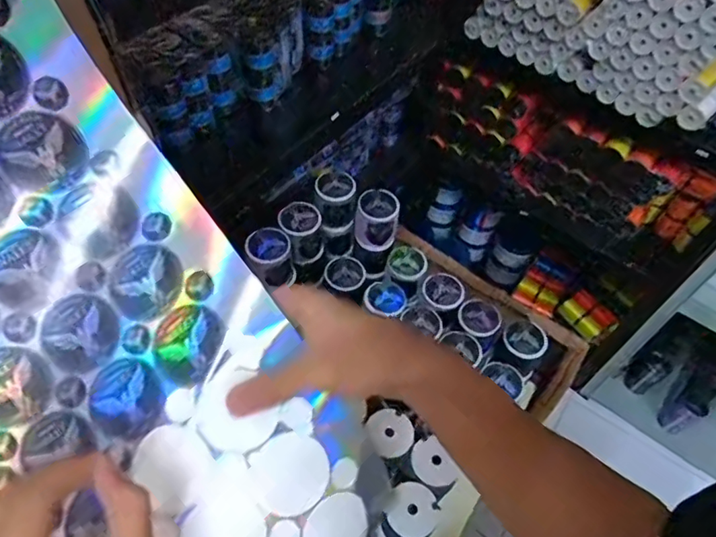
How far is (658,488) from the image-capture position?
5.313 ft

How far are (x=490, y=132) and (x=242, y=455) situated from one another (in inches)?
43.65

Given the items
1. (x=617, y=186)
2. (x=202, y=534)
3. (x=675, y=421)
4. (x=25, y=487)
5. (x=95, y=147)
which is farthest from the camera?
(x=675, y=421)

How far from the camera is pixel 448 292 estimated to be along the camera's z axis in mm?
719

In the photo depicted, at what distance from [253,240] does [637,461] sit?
4.934 ft

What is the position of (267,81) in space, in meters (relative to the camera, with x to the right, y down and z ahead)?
(-0.156, -0.322, 0.927)

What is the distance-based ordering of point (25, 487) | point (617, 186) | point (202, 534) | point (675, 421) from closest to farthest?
point (25, 487), point (202, 534), point (617, 186), point (675, 421)

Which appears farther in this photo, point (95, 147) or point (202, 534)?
point (95, 147)

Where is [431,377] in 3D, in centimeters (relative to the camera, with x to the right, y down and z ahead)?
(4.6, 6.7, 33.5)

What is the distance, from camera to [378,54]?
1181mm

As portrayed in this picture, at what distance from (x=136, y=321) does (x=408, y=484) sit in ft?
1.154

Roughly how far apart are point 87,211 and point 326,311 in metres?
0.167

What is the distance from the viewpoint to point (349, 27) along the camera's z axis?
40.15 inches

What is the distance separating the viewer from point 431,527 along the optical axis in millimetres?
556

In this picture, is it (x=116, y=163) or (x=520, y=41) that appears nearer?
(x=116, y=163)

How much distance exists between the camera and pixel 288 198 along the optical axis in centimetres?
96.7

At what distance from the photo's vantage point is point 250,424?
32.9cm

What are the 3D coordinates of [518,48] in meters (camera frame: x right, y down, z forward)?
(0.324, -0.444, 1.090)

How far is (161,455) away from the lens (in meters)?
0.322

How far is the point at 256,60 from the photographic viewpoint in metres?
0.910

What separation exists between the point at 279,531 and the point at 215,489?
4.8cm

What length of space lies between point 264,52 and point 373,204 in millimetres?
371

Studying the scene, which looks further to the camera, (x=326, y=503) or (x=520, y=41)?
(x=520, y=41)
